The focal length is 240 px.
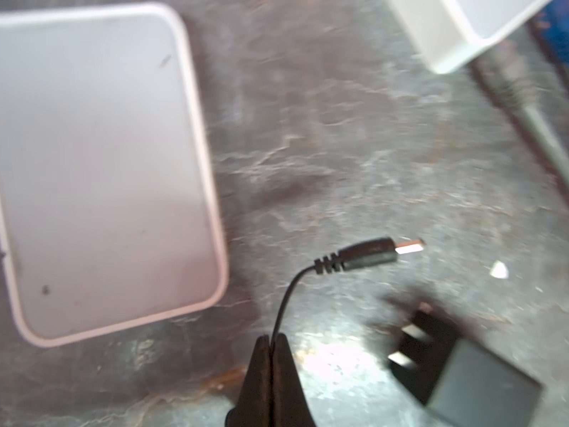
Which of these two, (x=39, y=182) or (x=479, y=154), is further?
(x=479, y=154)

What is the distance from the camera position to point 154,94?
0.083 meters

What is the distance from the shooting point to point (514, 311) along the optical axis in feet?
0.456

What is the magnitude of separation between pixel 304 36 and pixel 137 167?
9.6 centimetres

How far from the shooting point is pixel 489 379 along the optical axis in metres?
0.106

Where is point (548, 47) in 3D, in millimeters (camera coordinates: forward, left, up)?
(145, -149, 88)

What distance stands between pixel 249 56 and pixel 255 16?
1.8cm

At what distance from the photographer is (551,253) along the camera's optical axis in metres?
0.144

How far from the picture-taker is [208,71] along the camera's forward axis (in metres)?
0.107

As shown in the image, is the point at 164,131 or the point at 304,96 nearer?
the point at 164,131

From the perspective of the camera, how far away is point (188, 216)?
0.085 metres

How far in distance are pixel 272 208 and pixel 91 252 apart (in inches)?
2.78

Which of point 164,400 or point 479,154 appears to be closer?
point 164,400

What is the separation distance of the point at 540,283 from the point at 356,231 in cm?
11.2

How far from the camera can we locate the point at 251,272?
111 mm

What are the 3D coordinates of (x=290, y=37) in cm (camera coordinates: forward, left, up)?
(11.5, -0.2, 7.9)

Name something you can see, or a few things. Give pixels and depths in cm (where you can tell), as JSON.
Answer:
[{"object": "small white switch", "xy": [90, 173], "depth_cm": 7.8}, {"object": "plug", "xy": [368, 253]}]

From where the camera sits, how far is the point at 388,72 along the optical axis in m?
0.125
